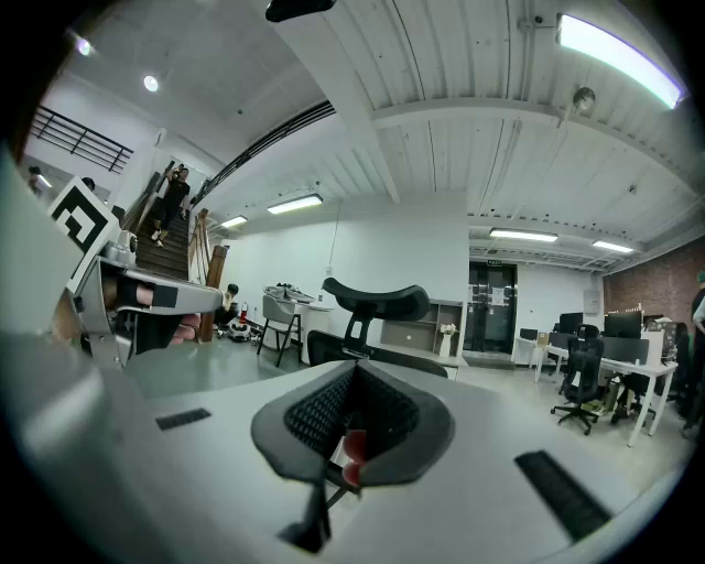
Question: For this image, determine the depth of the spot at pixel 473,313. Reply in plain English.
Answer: The range from the camera to the spot at pixel 473,313 is 386 cm.

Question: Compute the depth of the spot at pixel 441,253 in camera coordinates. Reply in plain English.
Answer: The camera sees the spot at pixel 441,253 at a depth of 196 cm.

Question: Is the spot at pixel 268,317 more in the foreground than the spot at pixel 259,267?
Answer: yes

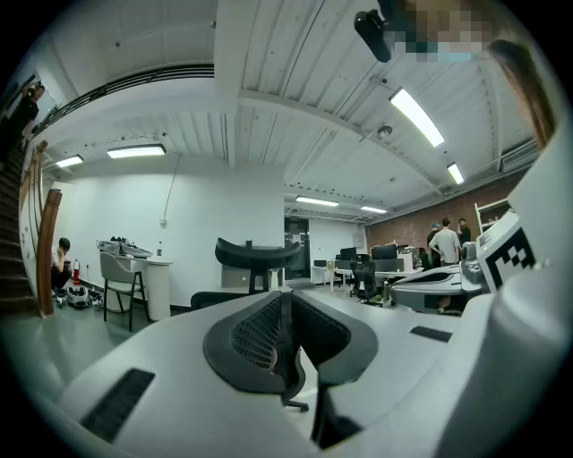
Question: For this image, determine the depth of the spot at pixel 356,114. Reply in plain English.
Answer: The range from the camera to the spot at pixel 356,114 is 140 cm.

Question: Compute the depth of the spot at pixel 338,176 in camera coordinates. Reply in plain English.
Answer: The camera sees the spot at pixel 338,176 at a depth of 296 cm.

